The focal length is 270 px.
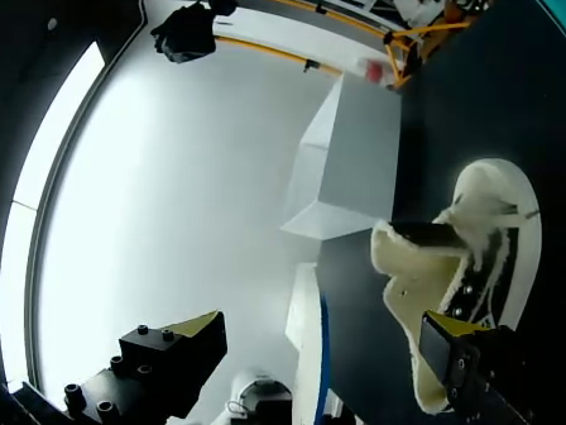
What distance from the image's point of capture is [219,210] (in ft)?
5.314

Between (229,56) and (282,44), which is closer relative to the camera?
(229,56)

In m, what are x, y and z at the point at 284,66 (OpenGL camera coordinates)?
(-0.022, 1.114, -1.831)

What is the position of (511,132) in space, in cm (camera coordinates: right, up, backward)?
(25.1, 9.7, -20.9)

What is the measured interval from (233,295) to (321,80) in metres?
1.636

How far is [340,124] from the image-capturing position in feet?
1.500

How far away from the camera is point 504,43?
0.213 metres

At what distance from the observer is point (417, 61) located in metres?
1.702

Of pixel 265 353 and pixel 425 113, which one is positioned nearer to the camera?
pixel 425 113

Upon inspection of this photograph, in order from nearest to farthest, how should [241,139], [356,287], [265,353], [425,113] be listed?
[425,113]
[356,287]
[265,353]
[241,139]

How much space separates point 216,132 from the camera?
1695mm

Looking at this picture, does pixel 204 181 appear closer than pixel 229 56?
Yes

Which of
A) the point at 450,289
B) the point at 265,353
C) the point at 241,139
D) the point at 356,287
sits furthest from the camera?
the point at 241,139

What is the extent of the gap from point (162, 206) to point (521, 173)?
1.717 m

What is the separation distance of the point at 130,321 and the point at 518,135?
6.272 feet

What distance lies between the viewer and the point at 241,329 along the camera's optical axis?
1.515m

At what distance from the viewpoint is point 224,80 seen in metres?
1.762

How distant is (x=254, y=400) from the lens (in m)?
0.316

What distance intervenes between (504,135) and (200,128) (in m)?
1.746

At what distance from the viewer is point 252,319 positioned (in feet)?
5.051

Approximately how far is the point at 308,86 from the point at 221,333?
6.532 ft

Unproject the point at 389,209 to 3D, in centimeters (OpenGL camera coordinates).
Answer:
(18.9, 0.7, -44.8)

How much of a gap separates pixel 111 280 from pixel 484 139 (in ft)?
6.209
